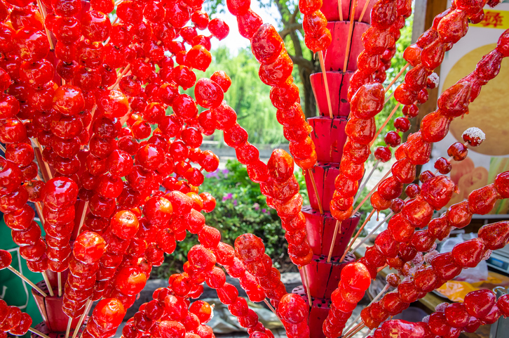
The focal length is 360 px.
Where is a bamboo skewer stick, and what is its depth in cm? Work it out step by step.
Pixel: (325, 81)
Edges: (320, 50), (331, 118)
Size in the image = sqrt((331 - 320)**2 + (118 - 50)**2) = 69 px
Real size ~ 9.3 cm
Depth = focal length * real size / size in the image = 360 * 9.3 / 69 = 48.5 cm
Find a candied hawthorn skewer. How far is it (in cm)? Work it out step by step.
Pixel: (59, 221)
Edges: (59, 296), (62, 176)
Size in the image = sqrt((62 - 59)**2 + (296 - 176)**2) = 120 px
Real size ~ 13.6 cm
Depth = focal length * real size / size in the image = 360 * 13.6 / 120 = 40.8 cm
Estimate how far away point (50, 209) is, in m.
0.400
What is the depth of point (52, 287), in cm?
53.3
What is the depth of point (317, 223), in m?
0.579
